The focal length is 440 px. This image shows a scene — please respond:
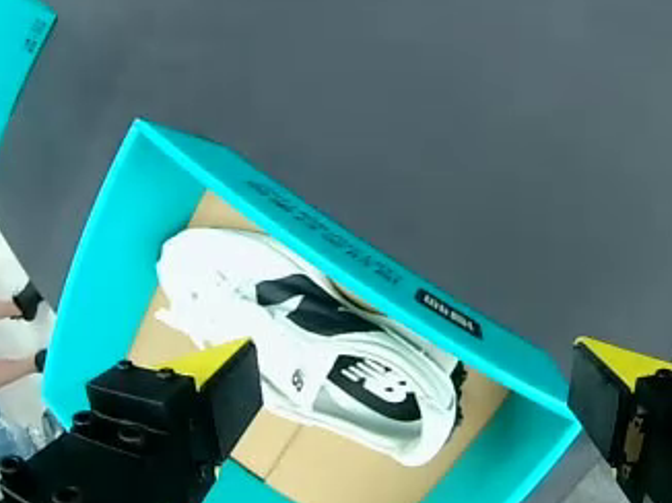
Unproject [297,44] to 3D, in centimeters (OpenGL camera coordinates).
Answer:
(-4.4, 20.4, -40.1)

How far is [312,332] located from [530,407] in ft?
0.594

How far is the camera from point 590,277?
1.129 ft

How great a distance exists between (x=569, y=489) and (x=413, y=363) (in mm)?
253

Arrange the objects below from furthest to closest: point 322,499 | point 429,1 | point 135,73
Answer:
point 135,73
point 322,499
point 429,1

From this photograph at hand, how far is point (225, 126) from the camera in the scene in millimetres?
426

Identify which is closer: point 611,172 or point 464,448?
point 611,172

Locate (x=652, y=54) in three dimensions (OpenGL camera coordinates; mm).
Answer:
(304, 185, -308)

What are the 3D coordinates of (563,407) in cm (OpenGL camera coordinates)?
(13.2, -10.0, -22.8)

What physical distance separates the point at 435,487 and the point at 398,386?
145 millimetres

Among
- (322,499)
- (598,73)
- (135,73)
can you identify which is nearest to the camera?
(598,73)

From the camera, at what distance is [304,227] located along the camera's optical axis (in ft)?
1.001

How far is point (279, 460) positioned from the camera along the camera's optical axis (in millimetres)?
429

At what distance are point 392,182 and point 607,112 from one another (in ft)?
0.700

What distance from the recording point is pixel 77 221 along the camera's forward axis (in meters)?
0.494

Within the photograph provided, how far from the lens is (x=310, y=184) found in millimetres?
405

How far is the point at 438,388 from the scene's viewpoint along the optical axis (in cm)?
29.9

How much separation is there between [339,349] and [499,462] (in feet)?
0.511

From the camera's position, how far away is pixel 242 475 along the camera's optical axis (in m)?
0.432

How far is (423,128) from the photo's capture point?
14.74 inches

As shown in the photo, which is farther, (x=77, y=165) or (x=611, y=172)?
(x=77, y=165)

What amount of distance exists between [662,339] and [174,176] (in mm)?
481
